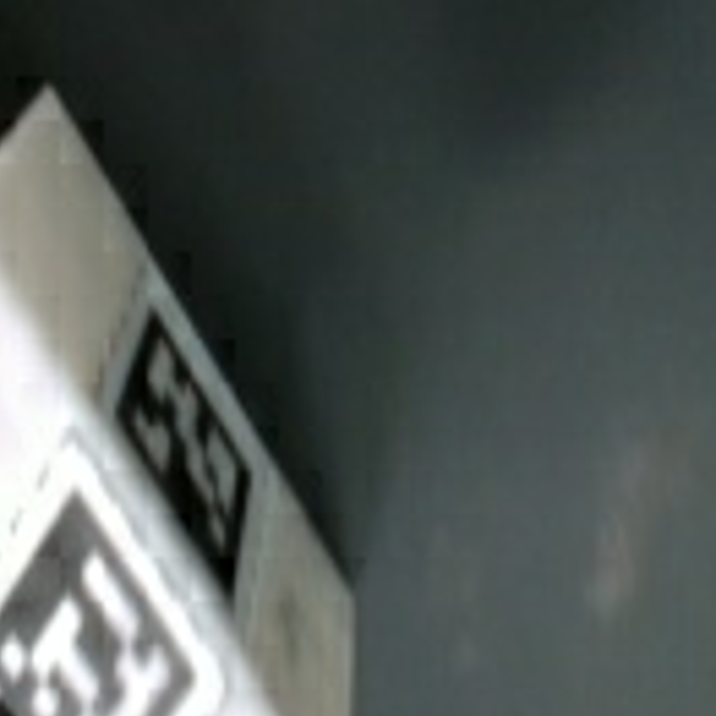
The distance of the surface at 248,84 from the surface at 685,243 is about 6 centimetres.
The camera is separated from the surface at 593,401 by 13 centimetres.
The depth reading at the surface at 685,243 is 13 centimetres.
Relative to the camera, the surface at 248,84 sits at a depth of 12 centimetres.
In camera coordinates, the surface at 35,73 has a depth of 12 centimetres.
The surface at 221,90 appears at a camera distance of 12 centimetres.
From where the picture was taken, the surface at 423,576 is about 14 centimetres away.
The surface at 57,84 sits 12 centimetres from the camera.
